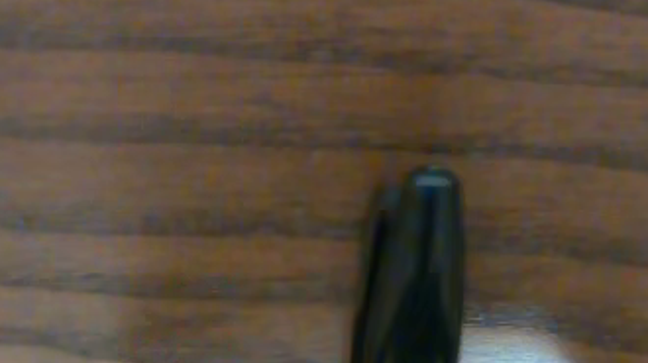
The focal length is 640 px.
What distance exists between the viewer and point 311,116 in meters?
0.086

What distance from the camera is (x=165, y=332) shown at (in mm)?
95

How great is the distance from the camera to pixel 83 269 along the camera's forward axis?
94 millimetres

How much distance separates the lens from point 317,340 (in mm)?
93

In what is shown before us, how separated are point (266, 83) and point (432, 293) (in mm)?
35

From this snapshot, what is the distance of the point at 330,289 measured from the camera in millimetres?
91

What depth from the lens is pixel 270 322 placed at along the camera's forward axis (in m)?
0.093

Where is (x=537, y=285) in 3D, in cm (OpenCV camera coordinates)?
(3.0, 1.5, 8.8)

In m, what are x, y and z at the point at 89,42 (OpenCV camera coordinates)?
(-0.030, -0.018, 0.086)

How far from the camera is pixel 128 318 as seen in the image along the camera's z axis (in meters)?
0.095

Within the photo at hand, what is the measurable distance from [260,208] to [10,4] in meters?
0.040

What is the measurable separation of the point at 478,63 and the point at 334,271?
0.034 meters

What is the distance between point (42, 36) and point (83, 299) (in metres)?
0.037

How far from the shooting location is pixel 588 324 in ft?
0.290

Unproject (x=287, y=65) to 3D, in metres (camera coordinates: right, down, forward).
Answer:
(-0.004, -0.015, 0.084)

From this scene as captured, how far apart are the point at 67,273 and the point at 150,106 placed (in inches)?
1.10

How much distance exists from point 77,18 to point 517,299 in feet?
0.229

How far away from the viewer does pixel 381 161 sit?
0.086 meters
